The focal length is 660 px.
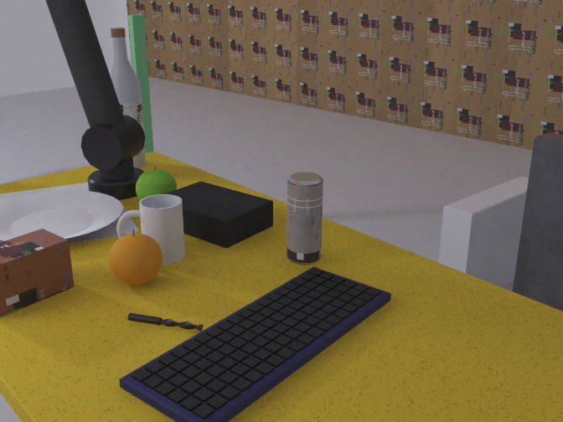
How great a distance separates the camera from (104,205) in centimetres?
120.0

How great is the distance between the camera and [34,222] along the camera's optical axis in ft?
3.773

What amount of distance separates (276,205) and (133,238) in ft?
1.252

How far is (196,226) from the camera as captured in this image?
109.0cm

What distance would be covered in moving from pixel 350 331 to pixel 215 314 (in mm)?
177

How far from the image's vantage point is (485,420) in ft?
2.207

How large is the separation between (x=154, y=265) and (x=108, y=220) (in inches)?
9.62

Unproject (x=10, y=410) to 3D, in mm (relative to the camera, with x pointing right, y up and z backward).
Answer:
(-692, -511, -1657)

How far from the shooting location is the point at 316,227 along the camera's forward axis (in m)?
0.985

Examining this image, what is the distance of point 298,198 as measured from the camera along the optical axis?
964 mm

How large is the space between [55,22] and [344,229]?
64.7 cm

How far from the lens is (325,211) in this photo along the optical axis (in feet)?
9.753

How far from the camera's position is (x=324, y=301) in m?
0.866

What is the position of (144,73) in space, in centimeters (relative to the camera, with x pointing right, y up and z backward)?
(-53.0, 53.3, -253.0)

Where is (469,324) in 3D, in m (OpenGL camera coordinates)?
(0.239, -0.144, -0.847)

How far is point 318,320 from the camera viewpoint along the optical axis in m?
0.820

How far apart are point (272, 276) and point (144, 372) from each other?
0.980 ft

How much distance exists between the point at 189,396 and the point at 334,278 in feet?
1.042
